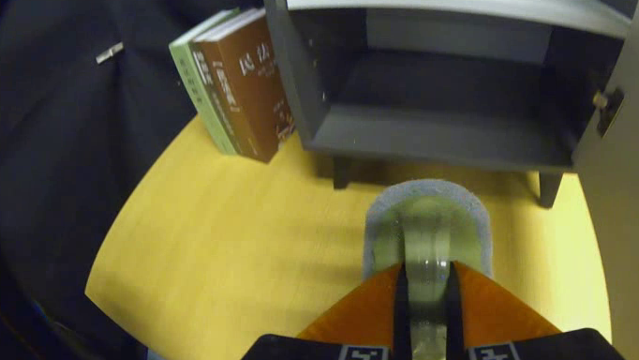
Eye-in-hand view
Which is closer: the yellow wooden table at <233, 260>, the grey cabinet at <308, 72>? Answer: the grey cabinet
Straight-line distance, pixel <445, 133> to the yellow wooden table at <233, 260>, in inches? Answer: 14.1 in
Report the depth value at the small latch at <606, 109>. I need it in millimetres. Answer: 190 mm
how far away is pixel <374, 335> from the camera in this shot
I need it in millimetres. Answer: 94 mm
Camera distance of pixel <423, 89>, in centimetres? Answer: 41.9 cm
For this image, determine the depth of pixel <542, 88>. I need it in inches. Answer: 14.4 in
